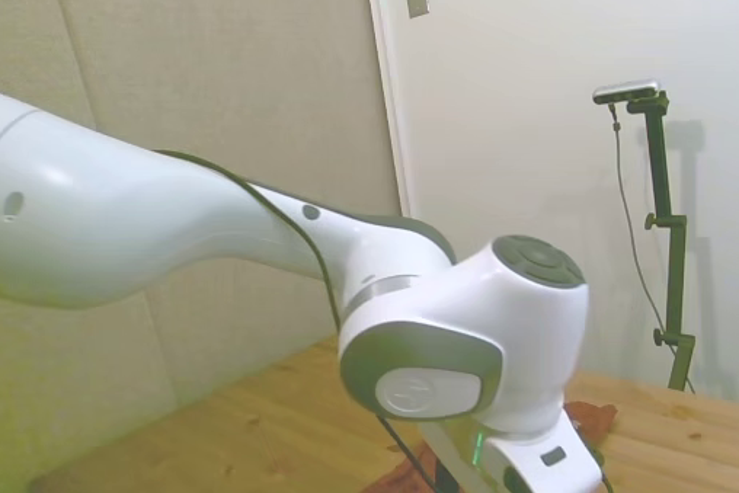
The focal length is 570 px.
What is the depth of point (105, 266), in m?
0.315
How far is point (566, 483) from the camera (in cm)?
41.5
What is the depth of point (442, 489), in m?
0.566
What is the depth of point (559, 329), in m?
0.382
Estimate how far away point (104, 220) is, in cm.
30.5
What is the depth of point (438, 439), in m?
0.536
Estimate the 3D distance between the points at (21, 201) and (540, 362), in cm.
31.2
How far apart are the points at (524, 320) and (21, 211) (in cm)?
28.6
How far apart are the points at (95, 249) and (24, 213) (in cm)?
3.6
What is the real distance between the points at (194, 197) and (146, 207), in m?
0.044
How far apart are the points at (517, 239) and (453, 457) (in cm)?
23.2
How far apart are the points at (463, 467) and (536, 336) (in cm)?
19.1
